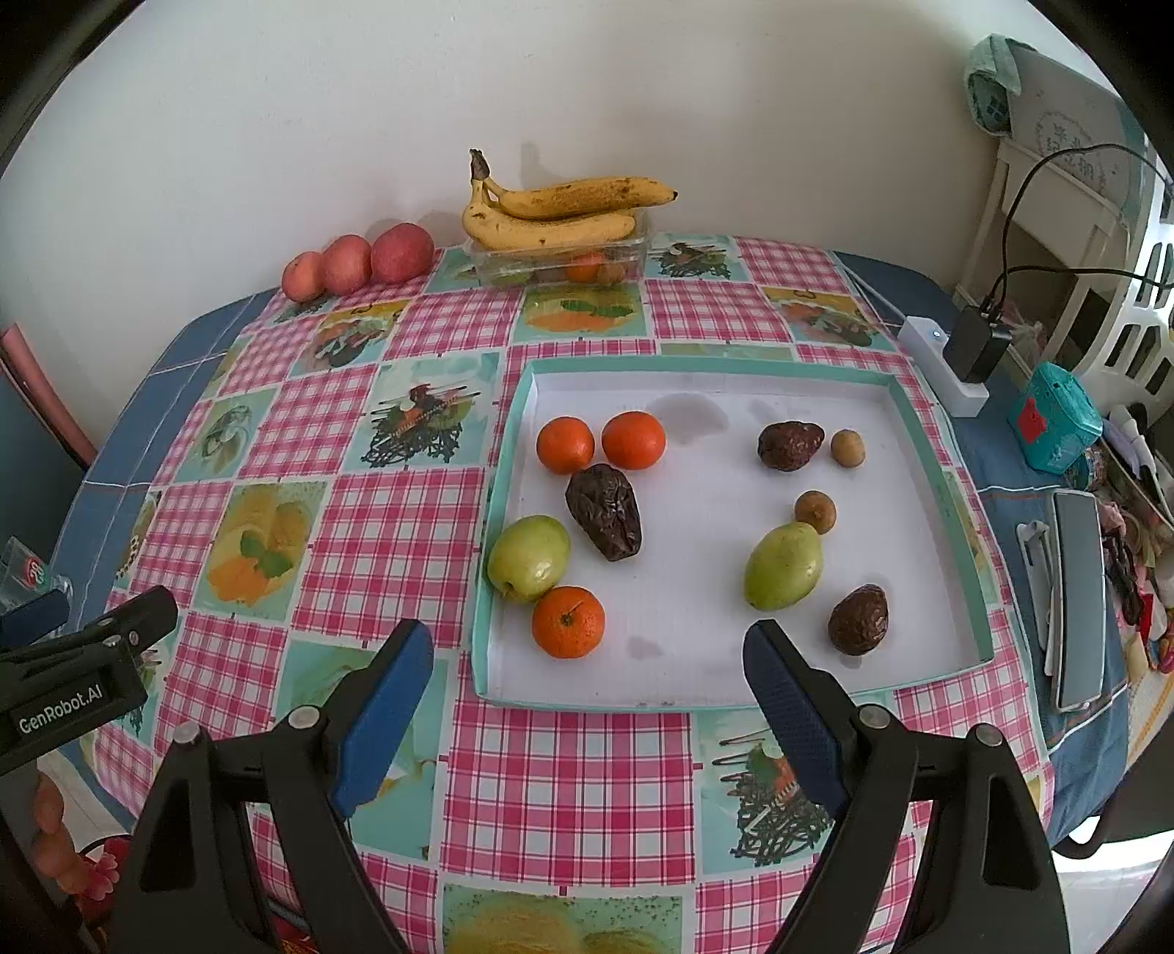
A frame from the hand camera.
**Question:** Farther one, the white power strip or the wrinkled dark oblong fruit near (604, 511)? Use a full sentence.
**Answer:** Ranking the white power strip and the wrinkled dark oblong fruit near (604, 511) by depth, the farther comes out as the white power strip.

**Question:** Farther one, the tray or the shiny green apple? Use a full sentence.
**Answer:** Ranking the tray and the shiny green apple by depth, the farther comes out as the tray.

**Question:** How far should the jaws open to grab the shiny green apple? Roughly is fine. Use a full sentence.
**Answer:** The real width of the shiny green apple is roughly 4 cm.

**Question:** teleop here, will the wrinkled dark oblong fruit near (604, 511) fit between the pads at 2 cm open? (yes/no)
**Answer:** no

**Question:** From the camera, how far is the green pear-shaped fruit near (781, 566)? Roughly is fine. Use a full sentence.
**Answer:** Judging by eye, the green pear-shaped fruit near (781, 566) is 21 cm from the camera.

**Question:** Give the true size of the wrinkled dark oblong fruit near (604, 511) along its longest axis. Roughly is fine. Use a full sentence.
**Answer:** Tip to tip, the wrinkled dark oblong fruit near (604, 511) measures about 5 cm.

